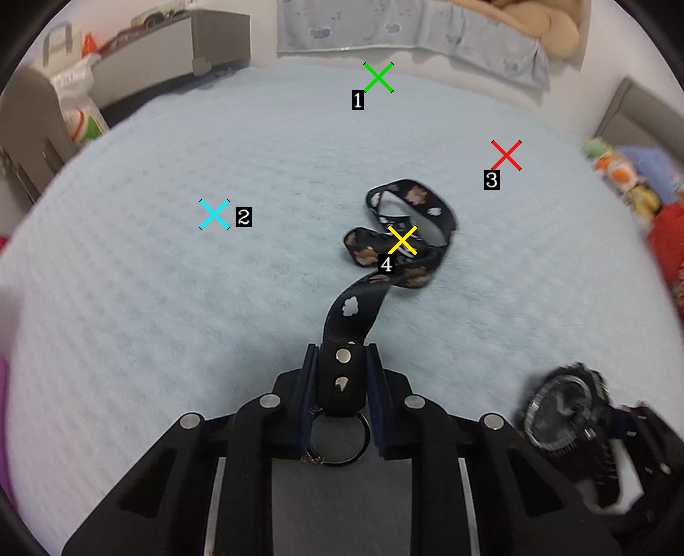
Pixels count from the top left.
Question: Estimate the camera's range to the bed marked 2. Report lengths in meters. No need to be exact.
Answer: About 0.18 m.

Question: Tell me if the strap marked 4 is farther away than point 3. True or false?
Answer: False.

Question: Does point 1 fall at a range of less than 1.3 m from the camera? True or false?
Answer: True.

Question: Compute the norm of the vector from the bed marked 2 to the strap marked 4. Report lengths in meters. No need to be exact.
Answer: About 0.14 m.

